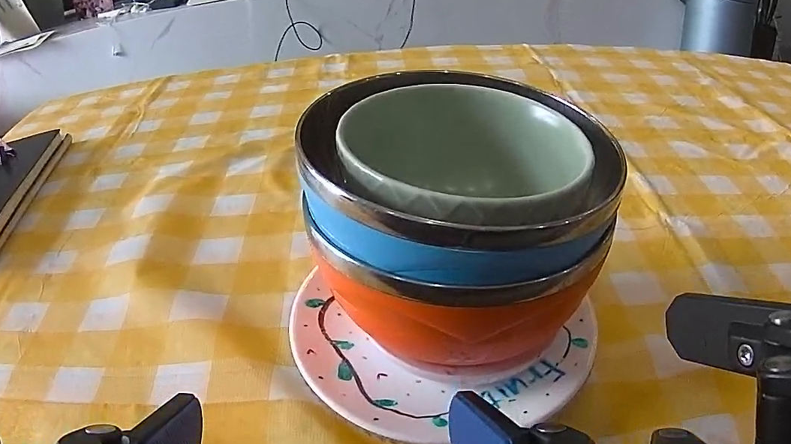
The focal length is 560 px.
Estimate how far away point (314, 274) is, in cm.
29.1
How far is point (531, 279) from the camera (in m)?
0.171
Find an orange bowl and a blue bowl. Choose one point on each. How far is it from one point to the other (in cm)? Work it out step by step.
Orange bowl: at (432, 336), depth ≈ 19.4 cm
Blue bowl: at (395, 254), depth ≈ 17.5 cm
Gap in the image plane ≈ 3.2 cm
Depth gap = 19.4 - 17.5 = 1.9 cm
Distance = √(gap in the image plane² + depth gap²) = √(3.2² + 1.9²) = 3.7 cm
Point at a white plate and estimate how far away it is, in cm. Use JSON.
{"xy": [403, 403], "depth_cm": 23.0}
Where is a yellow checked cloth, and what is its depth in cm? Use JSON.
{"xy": [153, 271], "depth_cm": 33.7}
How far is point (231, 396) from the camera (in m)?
0.258
